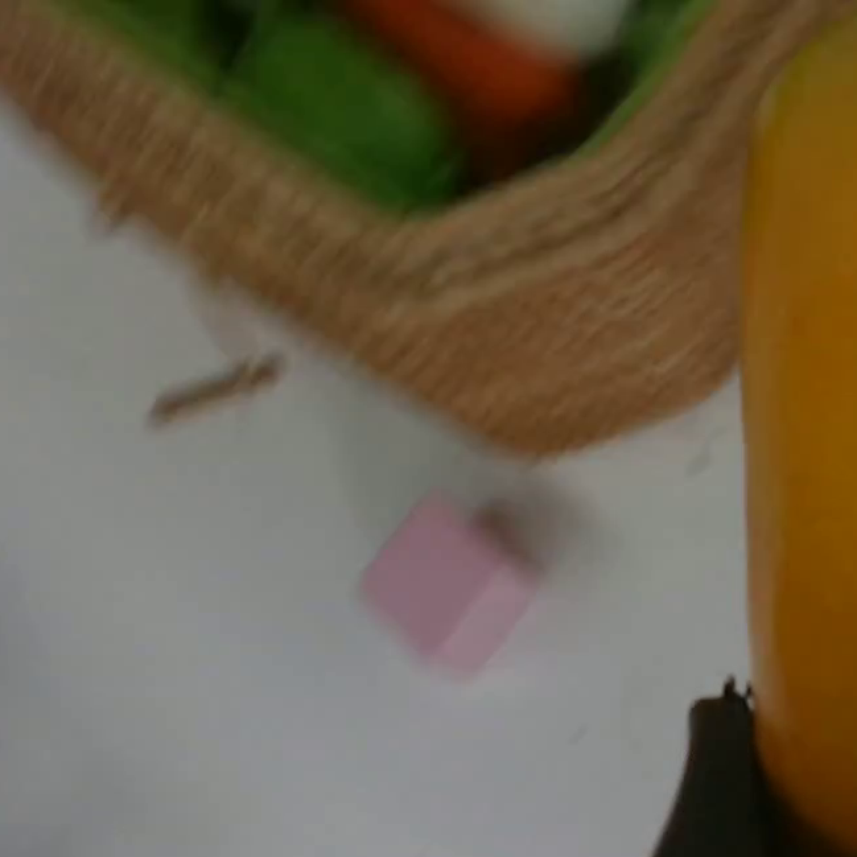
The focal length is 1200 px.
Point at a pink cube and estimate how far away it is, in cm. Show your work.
Location: (446, 582)
Edge pixels: (389, 541), (506, 636)
Span in pixels = √((506 - 389)² + (636 - 541)²) = 151 px
Real span ≈ 4.7 cm
Depth = focal length · real span / span in pixels = 1200 · 4.7 / 151 = 37.4 cm
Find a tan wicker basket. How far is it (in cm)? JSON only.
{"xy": [534, 305], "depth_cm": 29.2}
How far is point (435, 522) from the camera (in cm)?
35.0
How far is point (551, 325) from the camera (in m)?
0.304
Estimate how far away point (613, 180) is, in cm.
25.9
